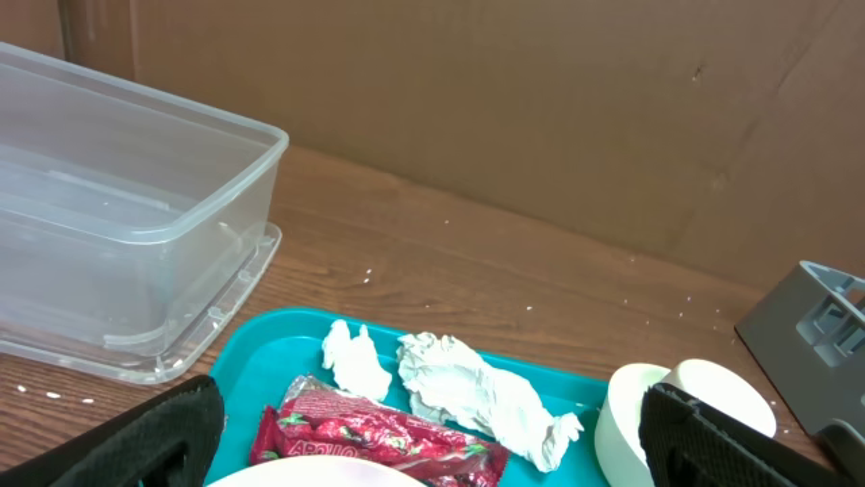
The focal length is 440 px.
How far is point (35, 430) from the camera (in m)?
0.218
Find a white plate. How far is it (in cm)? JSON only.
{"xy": [334, 466], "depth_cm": 21.2}
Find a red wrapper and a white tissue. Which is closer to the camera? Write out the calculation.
Red wrapper: pixel (329, 421), depth ≈ 22.8 cm
White tissue: pixel (466, 392), depth ≈ 29.0 cm
Depths: 22.8 < 29.0
Closer to the camera: red wrapper
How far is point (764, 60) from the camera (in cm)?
50.2
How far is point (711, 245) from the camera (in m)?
0.628
